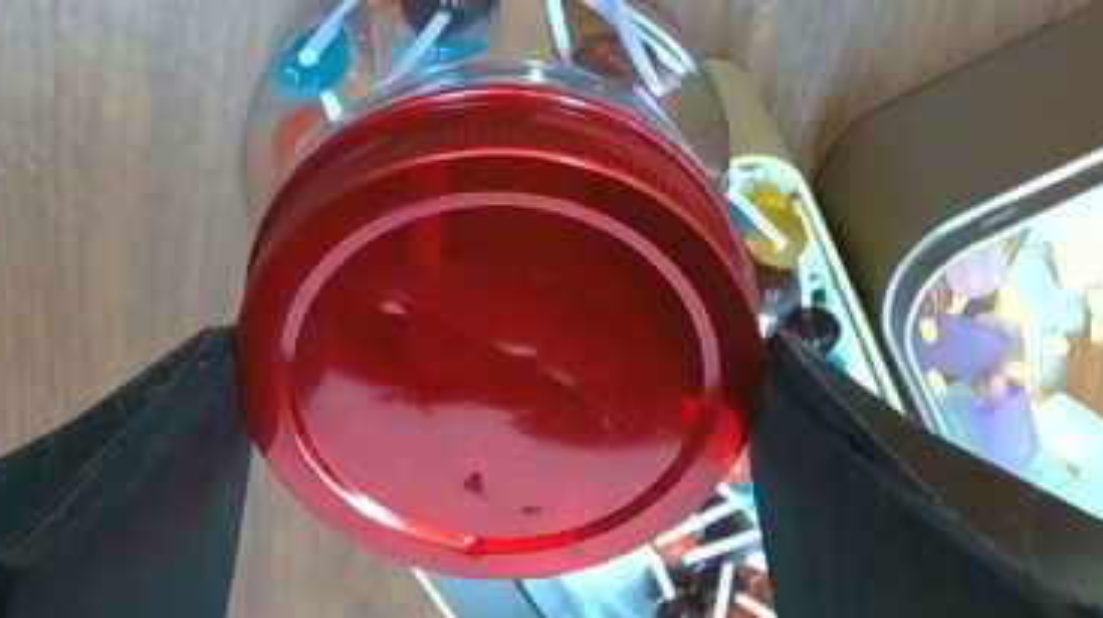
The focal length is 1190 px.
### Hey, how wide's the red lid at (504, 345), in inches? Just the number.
2

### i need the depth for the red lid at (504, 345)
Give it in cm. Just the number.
14

